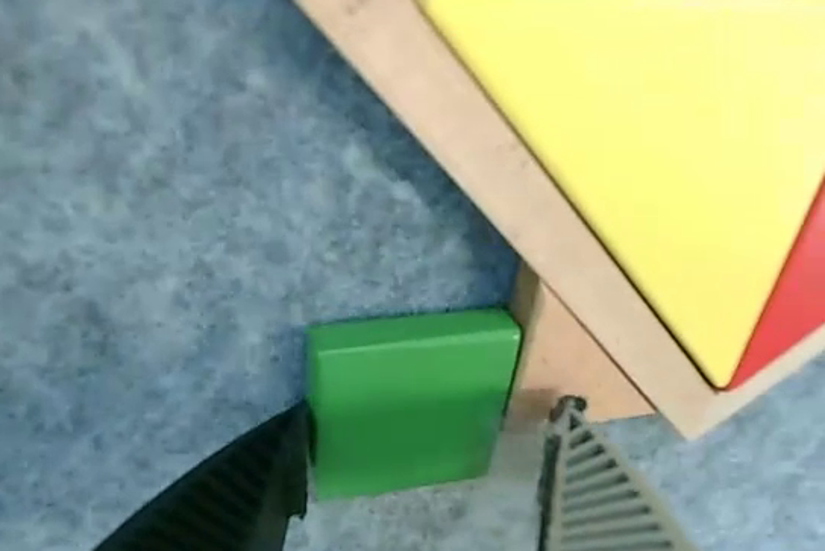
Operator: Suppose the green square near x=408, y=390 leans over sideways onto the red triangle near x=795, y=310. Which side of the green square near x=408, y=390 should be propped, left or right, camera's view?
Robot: Right
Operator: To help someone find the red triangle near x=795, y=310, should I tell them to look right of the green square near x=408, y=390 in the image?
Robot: Yes
